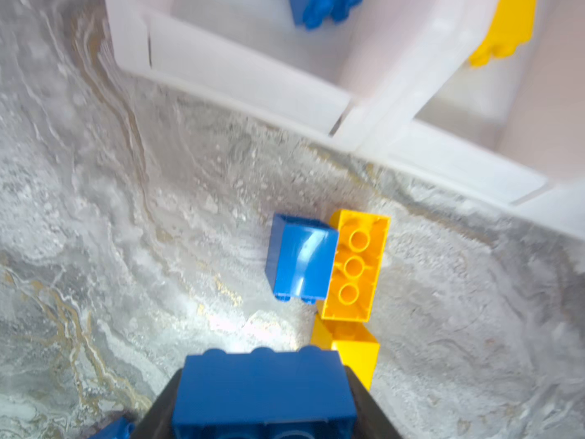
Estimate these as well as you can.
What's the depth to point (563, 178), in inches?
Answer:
6.5 in.
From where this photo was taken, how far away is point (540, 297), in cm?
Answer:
24.5 cm.
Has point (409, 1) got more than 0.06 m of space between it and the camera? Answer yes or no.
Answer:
Yes.
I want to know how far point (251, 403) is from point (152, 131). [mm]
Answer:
140 mm.
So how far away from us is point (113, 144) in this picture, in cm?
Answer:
14.8 cm.
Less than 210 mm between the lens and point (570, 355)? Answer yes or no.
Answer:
No.
